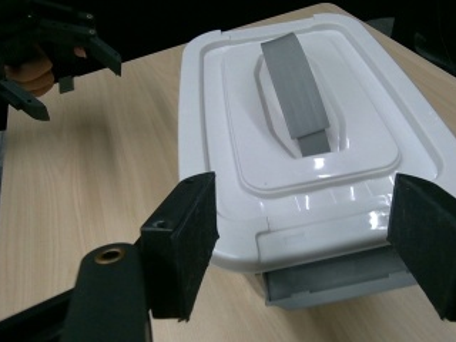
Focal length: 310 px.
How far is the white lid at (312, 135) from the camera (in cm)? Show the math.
Physical size: about 16.7 cm
Opposite edges: (180, 164), (432, 109)
Size in pixels = sqrt((432 - 180)^2 + (164 - 109)^2) = 258 px
Depth = focal length * physical size / size in pixels = 310 * 16.7 / 258 = 20.1 cm
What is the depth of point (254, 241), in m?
0.152
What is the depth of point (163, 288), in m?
0.070
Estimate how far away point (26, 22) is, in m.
0.302
